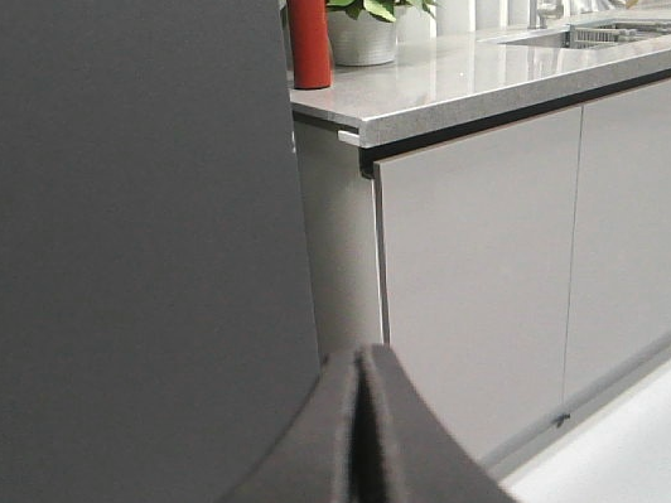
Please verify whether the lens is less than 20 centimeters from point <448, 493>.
yes
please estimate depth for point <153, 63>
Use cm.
56.1 centimeters
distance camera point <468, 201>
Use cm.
97.1 centimeters
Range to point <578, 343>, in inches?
52.1 inches
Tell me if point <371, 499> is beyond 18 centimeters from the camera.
no
